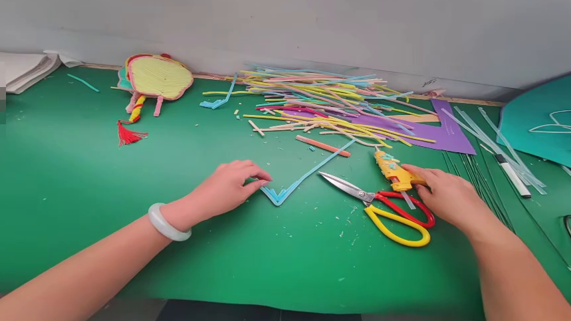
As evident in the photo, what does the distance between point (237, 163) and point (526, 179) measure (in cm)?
60.4

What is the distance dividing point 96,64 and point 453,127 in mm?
998

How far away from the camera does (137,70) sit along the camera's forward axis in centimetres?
41.7

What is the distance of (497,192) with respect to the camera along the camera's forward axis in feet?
1.51

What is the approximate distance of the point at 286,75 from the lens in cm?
50.1

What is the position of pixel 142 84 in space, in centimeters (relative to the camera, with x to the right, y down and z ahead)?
(-32.7, -23.0, 42.6)

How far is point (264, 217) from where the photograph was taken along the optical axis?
35.8 cm

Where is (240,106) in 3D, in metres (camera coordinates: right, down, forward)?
(-0.113, -0.178, 0.488)

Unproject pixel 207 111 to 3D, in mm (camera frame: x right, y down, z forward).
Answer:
(-186, -155, 468)

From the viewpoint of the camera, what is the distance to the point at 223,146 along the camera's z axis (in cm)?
42.6

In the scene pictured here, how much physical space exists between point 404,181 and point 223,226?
0.33m

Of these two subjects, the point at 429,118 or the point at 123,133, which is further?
the point at 429,118

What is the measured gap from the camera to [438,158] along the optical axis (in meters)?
0.48

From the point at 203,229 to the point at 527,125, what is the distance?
33.49 inches

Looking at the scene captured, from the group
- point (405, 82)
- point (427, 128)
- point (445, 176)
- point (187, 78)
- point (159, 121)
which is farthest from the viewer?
point (405, 82)

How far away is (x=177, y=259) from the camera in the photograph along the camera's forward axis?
0.31 metres

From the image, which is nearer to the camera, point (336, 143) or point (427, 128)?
point (336, 143)

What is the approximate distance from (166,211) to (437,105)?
2.400 feet

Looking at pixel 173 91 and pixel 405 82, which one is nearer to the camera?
pixel 173 91

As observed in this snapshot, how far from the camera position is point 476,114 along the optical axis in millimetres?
599

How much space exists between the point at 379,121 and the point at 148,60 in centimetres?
58.3

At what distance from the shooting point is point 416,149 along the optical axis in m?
0.49

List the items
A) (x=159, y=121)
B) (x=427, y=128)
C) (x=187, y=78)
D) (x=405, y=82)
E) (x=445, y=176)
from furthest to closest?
(x=405, y=82), (x=427, y=128), (x=187, y=78), (x=159, y=121), (x=445, y=176)
